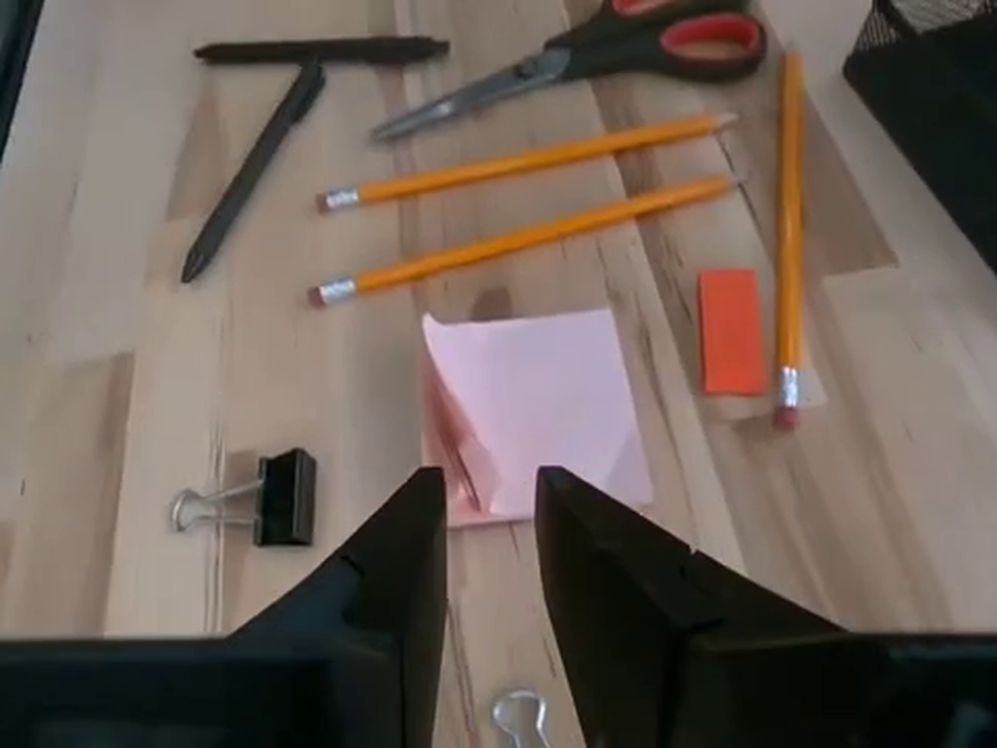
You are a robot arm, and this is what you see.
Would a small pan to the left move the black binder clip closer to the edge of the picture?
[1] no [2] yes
1
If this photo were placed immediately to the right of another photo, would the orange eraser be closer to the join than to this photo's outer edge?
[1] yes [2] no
2
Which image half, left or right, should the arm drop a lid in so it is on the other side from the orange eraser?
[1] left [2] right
1
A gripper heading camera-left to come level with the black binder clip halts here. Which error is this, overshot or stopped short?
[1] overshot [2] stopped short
2
